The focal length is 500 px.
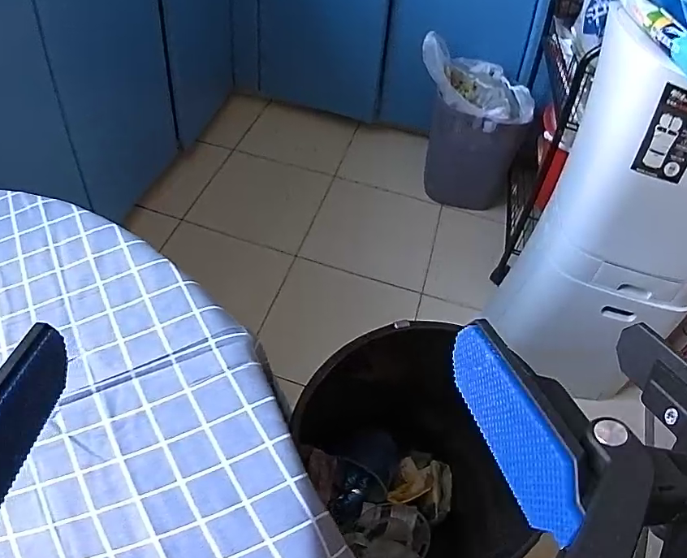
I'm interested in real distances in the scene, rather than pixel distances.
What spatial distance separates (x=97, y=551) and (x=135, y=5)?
0.979 meters

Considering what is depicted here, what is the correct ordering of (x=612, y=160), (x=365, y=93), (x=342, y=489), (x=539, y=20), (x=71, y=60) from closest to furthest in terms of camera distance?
(x=342, y=489)
(x=612, y=160)
(x=71, y=60)
(x=539, y=20)
(x=365, y=93)

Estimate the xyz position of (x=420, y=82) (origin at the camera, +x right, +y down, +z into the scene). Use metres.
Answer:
(0.224, -0.529, 1.296)

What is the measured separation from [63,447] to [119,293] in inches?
4.53

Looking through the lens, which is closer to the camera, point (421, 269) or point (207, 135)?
point (421, 269)

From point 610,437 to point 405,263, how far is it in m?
1.093

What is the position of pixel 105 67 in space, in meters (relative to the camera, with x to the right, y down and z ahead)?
(-0.457, -0.405, 0.833)

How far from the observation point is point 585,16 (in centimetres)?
68.7

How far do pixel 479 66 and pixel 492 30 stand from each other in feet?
0.331

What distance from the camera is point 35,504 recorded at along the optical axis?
22.5cm

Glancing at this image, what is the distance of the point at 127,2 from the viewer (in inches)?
31.95

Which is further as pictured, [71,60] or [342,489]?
[71,60]

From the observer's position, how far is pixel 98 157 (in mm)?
921

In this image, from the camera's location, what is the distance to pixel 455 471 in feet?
1.781

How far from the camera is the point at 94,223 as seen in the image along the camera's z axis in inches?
13.83

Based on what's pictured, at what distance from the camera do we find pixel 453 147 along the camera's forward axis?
45.63 inches

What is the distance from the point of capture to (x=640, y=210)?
61.8 cm
